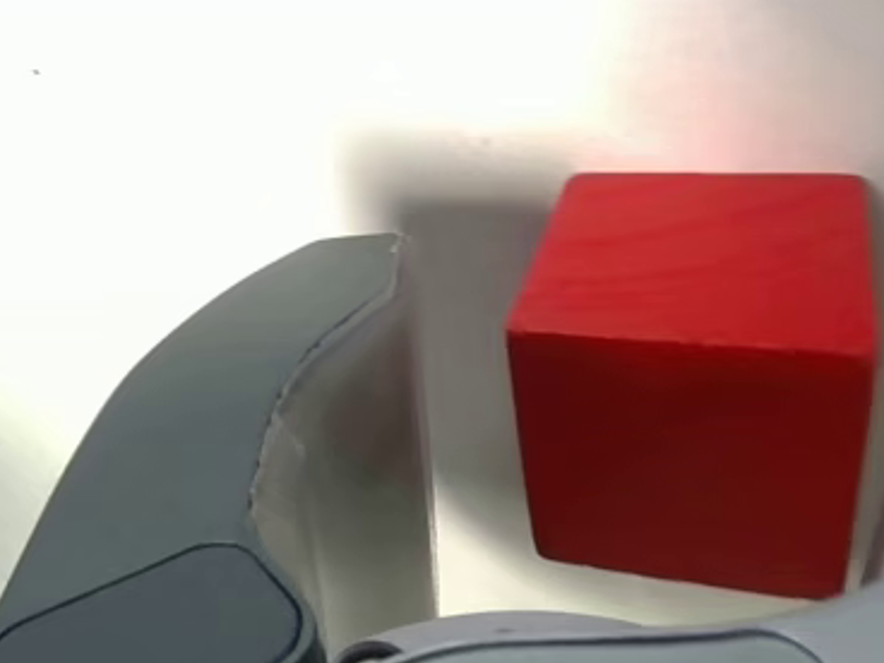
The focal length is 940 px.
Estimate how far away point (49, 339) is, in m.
0.205
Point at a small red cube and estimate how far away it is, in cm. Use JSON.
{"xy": [697, 378], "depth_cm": 10.3}
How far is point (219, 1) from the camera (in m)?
0.141
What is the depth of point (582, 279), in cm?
11.3
